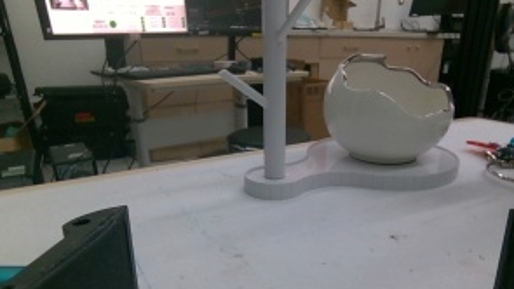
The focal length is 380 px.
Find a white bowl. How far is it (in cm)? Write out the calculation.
Pixel: (389, 110)
Opposite edges: (328, 86), (437, 140)
Apparent size = √((437 − 328)² + (140 − 86)²) = 122 px
Physical size ≈ 12.4 cm
Depth = focal length × physical size / apparent size = 380 × 12.4 / 122 = 38.6 cm
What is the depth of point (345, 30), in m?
2.716
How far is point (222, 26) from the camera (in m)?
1.863
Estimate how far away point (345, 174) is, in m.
0.380
